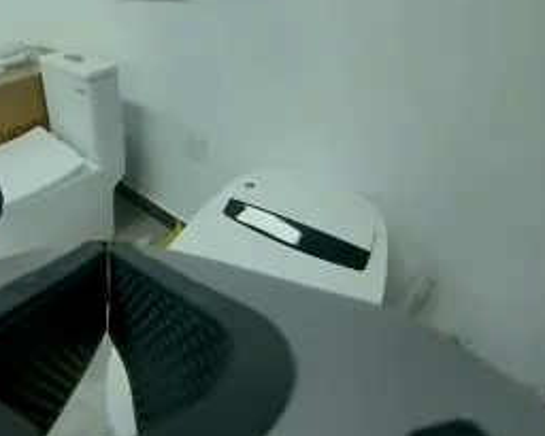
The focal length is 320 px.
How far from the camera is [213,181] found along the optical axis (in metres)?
1.09

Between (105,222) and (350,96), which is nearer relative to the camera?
(350,96)

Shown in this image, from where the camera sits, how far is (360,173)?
0.84 m

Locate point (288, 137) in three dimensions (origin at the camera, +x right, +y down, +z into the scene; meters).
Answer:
(0.047, -0.202, 0.868)

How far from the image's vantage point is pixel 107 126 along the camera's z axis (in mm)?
902

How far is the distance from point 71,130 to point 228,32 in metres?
0.64

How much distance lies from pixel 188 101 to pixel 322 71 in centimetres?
43.4

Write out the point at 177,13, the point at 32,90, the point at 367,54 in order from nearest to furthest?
the point at 367,54
the point at 177,13
the point at 32,90

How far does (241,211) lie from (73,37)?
1.06 metres

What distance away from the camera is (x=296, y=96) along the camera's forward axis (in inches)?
31.14

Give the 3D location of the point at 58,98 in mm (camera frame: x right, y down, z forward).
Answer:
(-703, -370, 875)

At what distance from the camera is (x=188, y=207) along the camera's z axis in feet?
4.03

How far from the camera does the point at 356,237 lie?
2.388 feet

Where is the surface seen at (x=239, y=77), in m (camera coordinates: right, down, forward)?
(-0.068, -0.363, 0.825)

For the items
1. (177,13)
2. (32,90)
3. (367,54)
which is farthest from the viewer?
(32,90)

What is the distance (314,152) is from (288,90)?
167mm

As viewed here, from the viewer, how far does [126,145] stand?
4.020 ft

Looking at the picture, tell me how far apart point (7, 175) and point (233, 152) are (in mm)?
723

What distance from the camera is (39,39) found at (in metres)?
1.15

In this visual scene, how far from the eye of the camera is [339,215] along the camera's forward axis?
2.522 ft

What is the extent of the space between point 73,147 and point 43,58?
0.36 m

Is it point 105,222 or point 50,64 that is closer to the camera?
point 50,64
